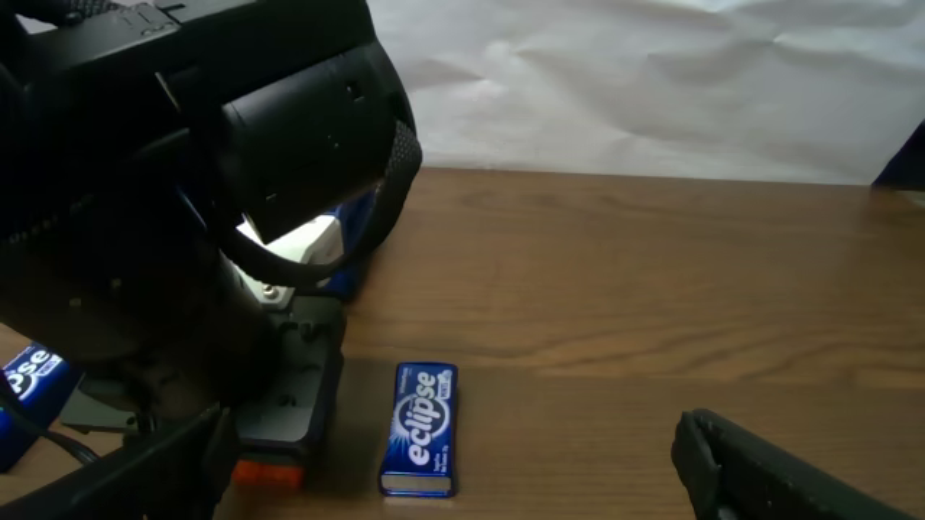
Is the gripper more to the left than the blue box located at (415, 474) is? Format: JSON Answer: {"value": false}
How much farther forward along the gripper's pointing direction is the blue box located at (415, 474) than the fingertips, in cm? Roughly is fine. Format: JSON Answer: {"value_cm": 9}
